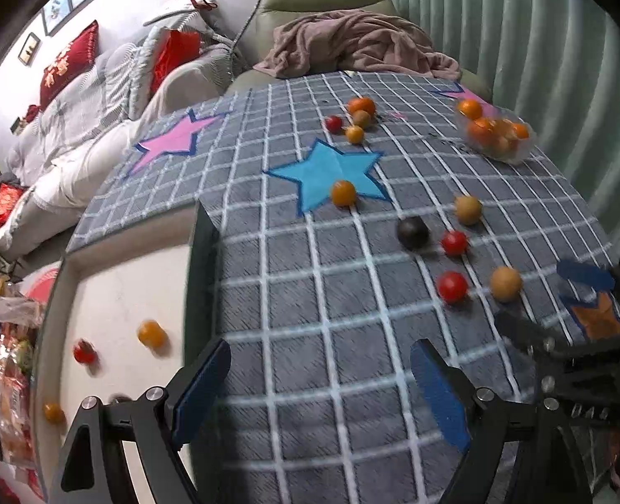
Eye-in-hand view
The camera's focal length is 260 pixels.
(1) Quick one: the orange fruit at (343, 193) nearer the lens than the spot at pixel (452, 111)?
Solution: yep
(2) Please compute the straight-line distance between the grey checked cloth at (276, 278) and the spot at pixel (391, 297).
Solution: The grey checked cloth at (276, 278) and the spot at pixel (391, 297) are 83 mm apart.
